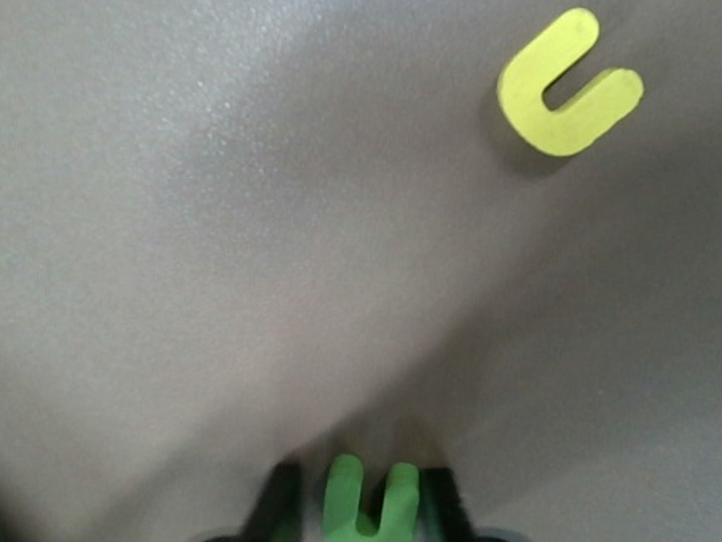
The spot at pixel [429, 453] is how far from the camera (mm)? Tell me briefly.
It's roughly 151 mm from the lens.
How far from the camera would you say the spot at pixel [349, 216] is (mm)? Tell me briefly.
Maybe 135 mm.
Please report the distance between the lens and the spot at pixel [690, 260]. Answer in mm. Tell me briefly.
Around 131 mm.
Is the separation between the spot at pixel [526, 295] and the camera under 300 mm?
yes
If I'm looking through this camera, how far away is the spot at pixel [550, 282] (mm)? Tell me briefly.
That's 135 mm.
